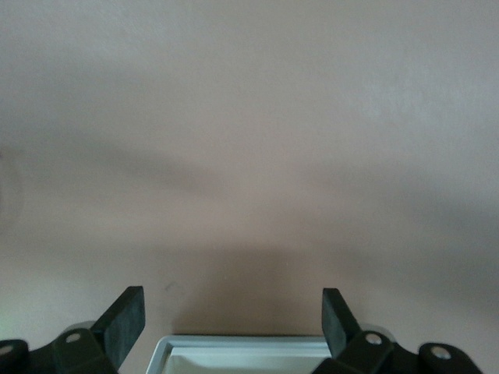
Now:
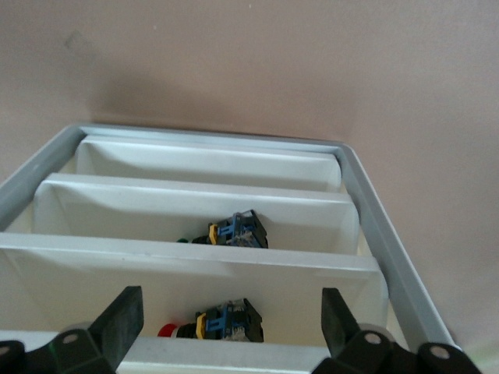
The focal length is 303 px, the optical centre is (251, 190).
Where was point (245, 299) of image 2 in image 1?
out of view
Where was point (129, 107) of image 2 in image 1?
[203, 323]
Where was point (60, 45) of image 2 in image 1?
[162, 289]
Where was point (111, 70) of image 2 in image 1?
[193, 301]
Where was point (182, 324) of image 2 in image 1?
out of view
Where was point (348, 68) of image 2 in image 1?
[357, 291]
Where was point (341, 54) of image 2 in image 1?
[350, 284]
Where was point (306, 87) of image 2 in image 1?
hidden
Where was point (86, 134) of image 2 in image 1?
[172, 346]
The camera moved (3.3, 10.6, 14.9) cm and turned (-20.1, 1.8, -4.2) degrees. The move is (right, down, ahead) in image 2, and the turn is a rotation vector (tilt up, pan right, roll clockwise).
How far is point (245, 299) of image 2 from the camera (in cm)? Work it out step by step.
Match in image 1: out of view, so can't triangulate
Estimated depth: about 22.3 cm
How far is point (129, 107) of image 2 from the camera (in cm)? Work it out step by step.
Match in image 1: (203, 323)
Lens distortion: small
Corrected for the turn = (203, 323) rotated by (20.1, -1.8, 4.2) degrees = (192, 206)
Shift in y = 206 - 107 = 99 px
Pixels from centre = 206 - 190 = 16 px
Depth = (focal length * move down - pixels from centre * move ahead) / shift = (303 * 10.6 - 16 * 14.9) / 99 = (3211.8 - 238.4) / 99 = 2973.4 / 99 = 30.0 cm
